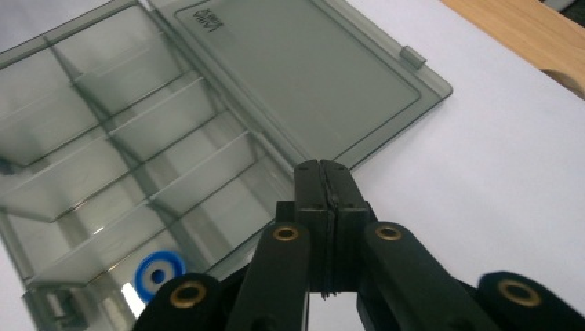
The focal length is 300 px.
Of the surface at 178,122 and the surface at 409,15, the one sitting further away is the surface at 409,15.
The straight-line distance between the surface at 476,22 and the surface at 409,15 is 76 mm.
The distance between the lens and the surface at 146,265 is 170 mm.
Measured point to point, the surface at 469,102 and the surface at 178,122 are 211 mm apart.
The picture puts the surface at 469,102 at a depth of 224 mm.
